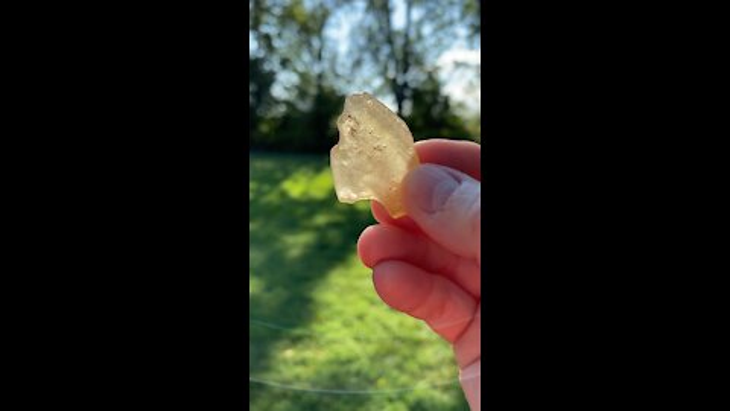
Operator: Could you tell me the width of the desert glass specimen seen at (371, 154)? Use metres. Roughly is fine. Just the number.
Robot: 0.03
Operator: How long is the desert glass specimen seen at (371, 154) at its longest point? Use metres. Roughly is fine. Just the number.
Robot: 0.04
